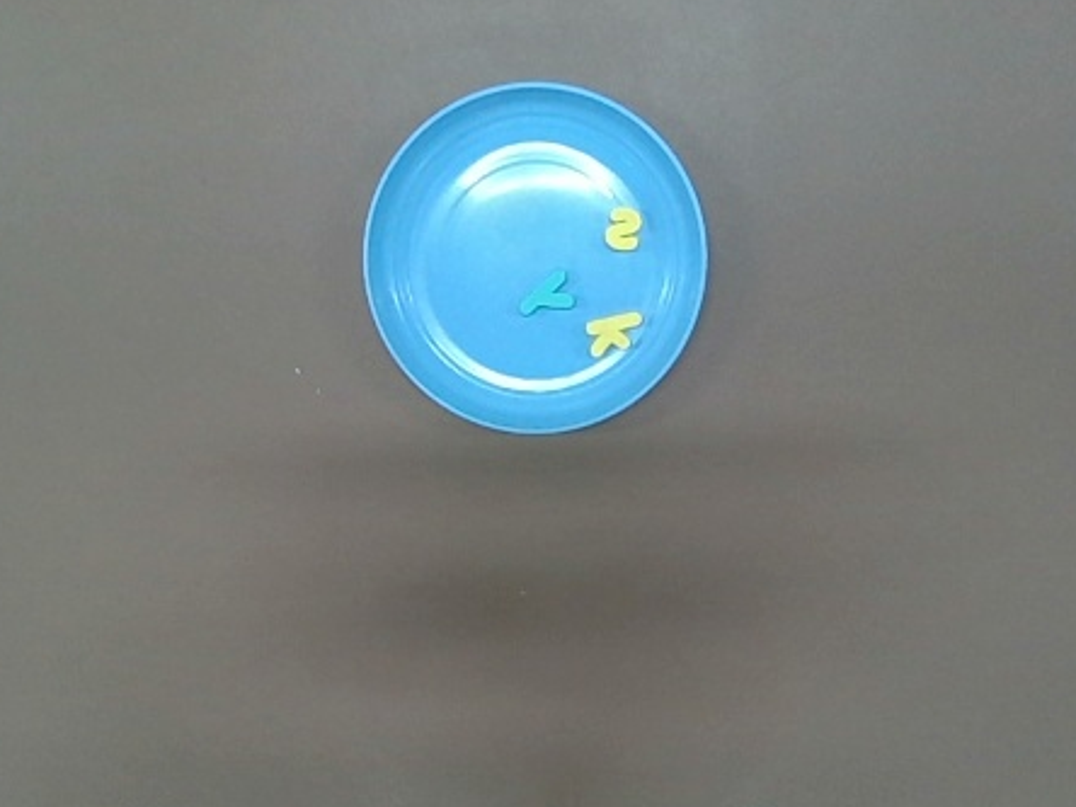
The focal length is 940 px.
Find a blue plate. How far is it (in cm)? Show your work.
Location: (456, 296)
Opposite edges: (536, 83), (536, 432)
Apparent span = 432 − 83 = 349 px
Real span ≈ 19.7 cm
Depth = focal length × real span / apparent span = 940 × 19.7 / 349 = 53.1 cm
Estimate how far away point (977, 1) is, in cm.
50.5
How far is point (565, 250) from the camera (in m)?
0.551
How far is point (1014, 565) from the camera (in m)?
0.587
